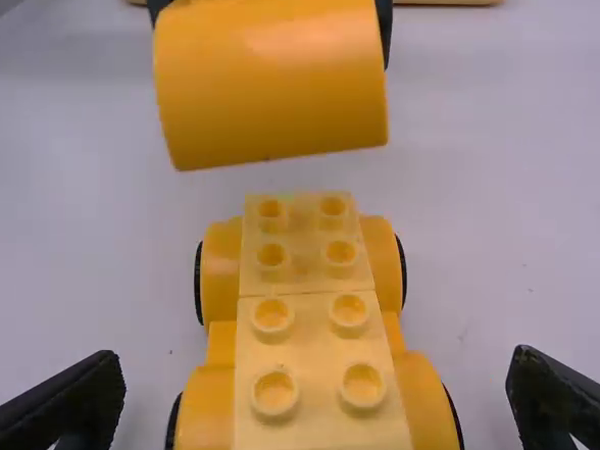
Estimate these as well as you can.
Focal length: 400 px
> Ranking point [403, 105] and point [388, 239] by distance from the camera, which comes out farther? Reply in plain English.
I'd go with point [403, 105].
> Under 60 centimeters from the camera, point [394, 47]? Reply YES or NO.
YES
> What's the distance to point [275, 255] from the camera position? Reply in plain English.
I'd estimate 10.4 centimeters.
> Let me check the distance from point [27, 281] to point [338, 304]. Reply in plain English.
About 12.0 centimeters apart.
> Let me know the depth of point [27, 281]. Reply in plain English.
14.5 centimeters, roughly.
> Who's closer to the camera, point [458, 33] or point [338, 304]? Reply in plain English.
It's point [338, 304].
